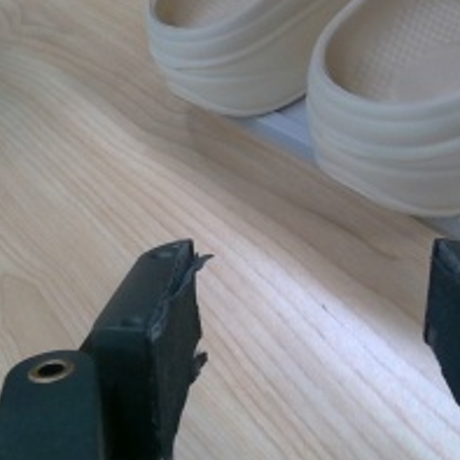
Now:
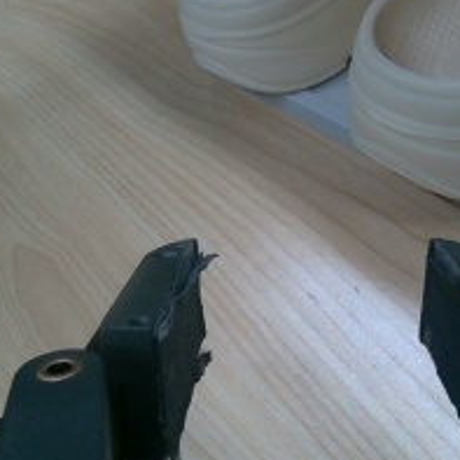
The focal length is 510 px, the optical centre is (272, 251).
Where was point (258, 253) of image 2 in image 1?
[230, 274]
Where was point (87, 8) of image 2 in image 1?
[72, 38]
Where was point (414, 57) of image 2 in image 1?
[370, 78]
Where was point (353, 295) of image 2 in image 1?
[321, 312]
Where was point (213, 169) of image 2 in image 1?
[189, 192]
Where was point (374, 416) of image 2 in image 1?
[340, 431]
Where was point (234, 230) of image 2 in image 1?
[208, 251]
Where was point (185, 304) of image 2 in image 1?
on the gripper
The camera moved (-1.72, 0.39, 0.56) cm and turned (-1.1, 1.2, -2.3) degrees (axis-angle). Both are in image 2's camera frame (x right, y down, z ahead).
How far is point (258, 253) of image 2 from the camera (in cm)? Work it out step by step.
In image 1: (230, 274)
Lens distortion: small
Corrected for the turn = (230, 274) rotated by (1.1, -1.2, 2.3) degrees = (219, 262)
Disparity in x = 219 − 258 = -39 px
Pixels from centre = 219 − 272 = -53 px
Depth = (focal length × move right − pixels from centre × move ahead) ÷ disparity = (510 × (-1.72) − (-53) × 0.56) ÷ (-39) = (-877.2 − (-29.68)) ÷ (-39) = -847.52 ÷ (-39) = 21.7 cm
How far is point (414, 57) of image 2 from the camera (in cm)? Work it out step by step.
In image 1: (370, 78)
Lens distortion: small
Corrected for the turn = (370, 78) rotated by (1.1, -1.2, 2.3) degrees = (367, 72)
Disparity in x = 367 − 414 = -47 px
Pixels from centre = 367 − 272 = 95 px
Depth = (focal length × move right − pixels from centre × move ahead) ÷ disparity = (510 × (-1.72) − 95 × 0.56) ÷ (-47) = (-877.2 − 53.2) ÷ (-47) = -930.4 ÷ (-47) = 19.8 cm
